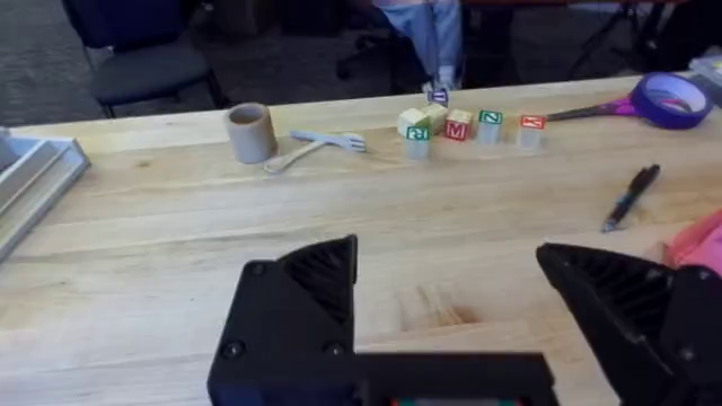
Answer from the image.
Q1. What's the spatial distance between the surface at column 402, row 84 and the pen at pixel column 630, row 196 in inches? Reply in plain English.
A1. The direct distance between the surface at column 402, row 84 and the pen at pixel column 630, row 196 works out to 74.2 inches.

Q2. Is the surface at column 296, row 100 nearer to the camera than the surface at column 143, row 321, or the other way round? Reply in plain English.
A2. Of the surface at column 296, row 100 and the surface at column 143, row 321, the one nearer the lens is the surface at column 143, row 321.

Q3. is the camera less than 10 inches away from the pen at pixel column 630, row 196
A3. no

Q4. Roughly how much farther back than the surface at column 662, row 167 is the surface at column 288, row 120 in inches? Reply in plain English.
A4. From the camera, the surface at column 288, row 120 is more distant than the surface at column 662, row 167 by 4.2 inches.

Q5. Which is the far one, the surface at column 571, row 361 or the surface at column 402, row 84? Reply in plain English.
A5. Comparing how far the surface at column 571, row 361 and the surface at column 402, row 84 are from the camera, the farther is the surface at column 402, row 84.

